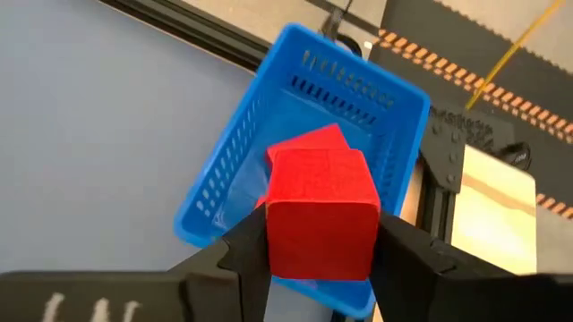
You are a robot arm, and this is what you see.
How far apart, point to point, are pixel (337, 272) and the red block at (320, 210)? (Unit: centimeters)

2.4 centimeters

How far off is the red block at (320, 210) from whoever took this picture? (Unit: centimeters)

7.9 centimeters

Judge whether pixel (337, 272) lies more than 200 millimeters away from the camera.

Nope

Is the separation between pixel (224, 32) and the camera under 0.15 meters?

Nope

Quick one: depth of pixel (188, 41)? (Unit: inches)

9.3 inches

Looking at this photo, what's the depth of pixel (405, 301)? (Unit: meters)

0.071 meters

